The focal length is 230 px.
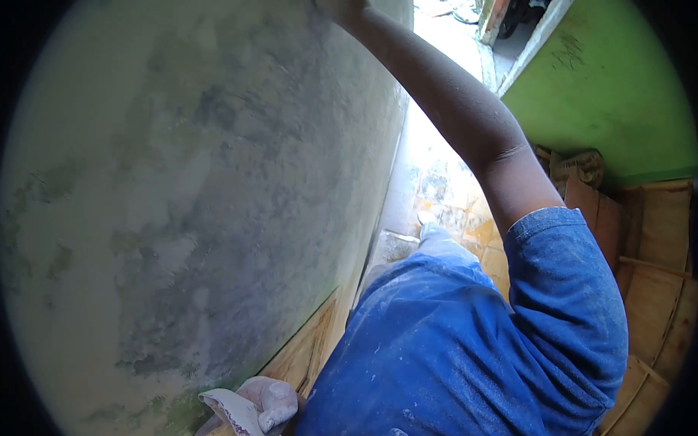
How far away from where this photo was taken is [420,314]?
0.899ft

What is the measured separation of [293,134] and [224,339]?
21.9 cm

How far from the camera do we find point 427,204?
1.571 metres

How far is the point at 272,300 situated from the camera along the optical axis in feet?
0.898

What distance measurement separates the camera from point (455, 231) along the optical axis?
1.570 meters

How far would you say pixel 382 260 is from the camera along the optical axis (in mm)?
1319

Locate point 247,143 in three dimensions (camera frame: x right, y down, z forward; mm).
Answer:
(-78, -58, 162)

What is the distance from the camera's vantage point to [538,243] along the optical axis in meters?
0.142

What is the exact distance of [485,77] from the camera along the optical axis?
1.372 m

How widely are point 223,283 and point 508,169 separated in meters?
0.279

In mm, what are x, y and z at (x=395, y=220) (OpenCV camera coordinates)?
(321, 14, 1586)

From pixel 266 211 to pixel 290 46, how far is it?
0.527ft

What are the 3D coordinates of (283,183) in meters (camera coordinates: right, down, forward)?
(-0.069, -0.036, 0.238)

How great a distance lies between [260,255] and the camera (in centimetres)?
22.4

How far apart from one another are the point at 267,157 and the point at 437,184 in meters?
1.506

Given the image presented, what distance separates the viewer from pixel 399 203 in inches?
62.61
